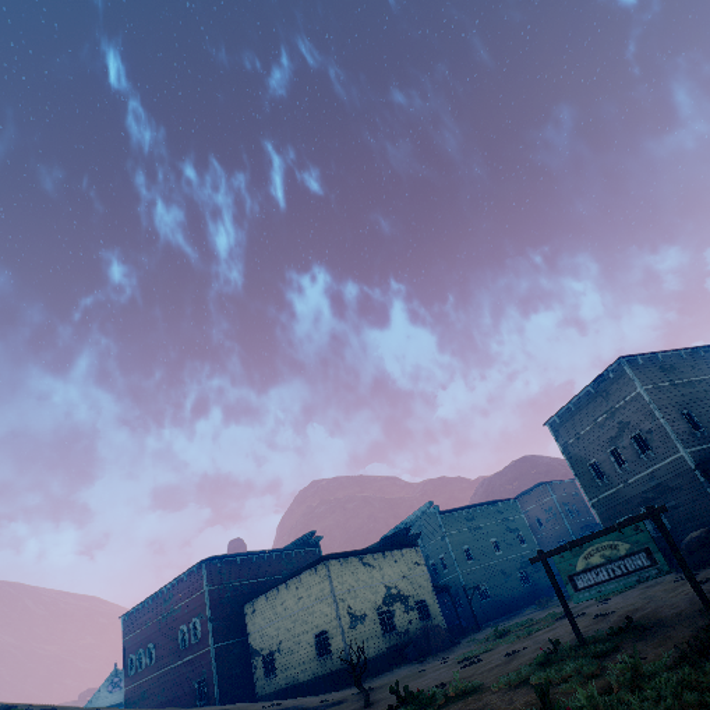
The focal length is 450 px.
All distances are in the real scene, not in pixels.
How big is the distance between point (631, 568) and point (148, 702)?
43041mm

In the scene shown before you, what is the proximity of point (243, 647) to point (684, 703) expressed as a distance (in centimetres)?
3645

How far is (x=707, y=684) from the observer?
14.1 feet

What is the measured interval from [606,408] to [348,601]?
20.4m

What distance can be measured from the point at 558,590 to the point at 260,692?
29155 millimetres

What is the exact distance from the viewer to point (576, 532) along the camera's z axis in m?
58.7

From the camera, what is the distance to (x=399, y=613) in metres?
29.9

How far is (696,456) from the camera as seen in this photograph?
21881 millimetres

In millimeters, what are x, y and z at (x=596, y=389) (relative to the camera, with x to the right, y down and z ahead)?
(15329, 2331, 27057)

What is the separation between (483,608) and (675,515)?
26241mm

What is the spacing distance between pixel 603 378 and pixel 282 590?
84.9 feet

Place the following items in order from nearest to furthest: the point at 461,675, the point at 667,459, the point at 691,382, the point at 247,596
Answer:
the point at 461,675 → the point at 667,459 → the point at 691,382 → the point at 247,596

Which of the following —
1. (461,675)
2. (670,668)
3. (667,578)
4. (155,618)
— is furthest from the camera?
(155,618)

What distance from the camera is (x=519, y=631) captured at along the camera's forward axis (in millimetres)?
19533

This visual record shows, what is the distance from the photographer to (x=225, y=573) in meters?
35.7

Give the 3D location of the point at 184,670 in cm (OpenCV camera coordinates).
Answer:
(-1289, 2426, 3364)

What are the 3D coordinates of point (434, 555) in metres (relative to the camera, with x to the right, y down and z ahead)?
(8.89, 22.41, 47.38)

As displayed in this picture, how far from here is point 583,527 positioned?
6018cm

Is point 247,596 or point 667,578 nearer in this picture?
point 667,578

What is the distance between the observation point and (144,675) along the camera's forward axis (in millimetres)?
37856

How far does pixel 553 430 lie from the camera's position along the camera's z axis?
30844mm

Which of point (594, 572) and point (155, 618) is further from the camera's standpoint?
point (155, 618)

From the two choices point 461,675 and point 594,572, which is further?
point 461,675
